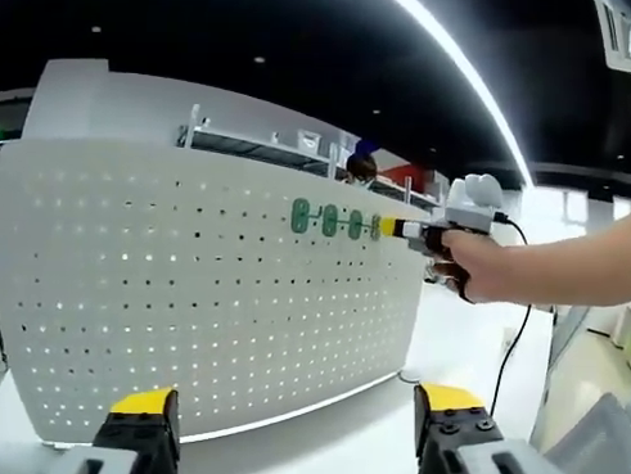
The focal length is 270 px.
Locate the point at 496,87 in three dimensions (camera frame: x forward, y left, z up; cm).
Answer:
(221.5, -206.0, 172.9)

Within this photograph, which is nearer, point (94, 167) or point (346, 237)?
point (94, 167)

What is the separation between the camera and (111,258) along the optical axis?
0.693ft

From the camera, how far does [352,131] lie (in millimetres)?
3767

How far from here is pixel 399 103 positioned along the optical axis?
3.01 meters

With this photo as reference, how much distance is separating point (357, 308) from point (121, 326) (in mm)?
350

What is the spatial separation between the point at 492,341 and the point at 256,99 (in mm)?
3206

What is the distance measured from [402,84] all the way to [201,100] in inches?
86.91

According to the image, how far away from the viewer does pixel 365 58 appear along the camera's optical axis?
2.26 m

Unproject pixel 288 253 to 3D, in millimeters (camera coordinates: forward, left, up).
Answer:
(341, 34, -21)

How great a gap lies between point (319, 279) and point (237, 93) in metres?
3.08

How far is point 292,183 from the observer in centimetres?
33.5

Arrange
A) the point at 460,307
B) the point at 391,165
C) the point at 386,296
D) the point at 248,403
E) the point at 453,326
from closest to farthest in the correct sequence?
the point at 248,403
the point at 386,296
the point at 453,326
the point at 460,307
the point at 391,165

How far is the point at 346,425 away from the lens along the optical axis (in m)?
0.36

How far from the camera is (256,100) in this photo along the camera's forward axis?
290.1cm

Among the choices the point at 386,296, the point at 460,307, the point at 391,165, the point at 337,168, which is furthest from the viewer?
the point at 391,165

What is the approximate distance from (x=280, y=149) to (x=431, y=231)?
2458mm

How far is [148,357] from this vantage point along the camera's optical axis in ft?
0.78

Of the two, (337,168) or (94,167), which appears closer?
(94,167)

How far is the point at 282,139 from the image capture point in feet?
10.21

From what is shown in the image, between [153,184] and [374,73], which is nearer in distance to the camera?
[153,184]

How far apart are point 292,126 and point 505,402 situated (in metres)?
3.40

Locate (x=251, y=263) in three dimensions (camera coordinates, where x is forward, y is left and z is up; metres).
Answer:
(0.310, 0.075, -0.031)
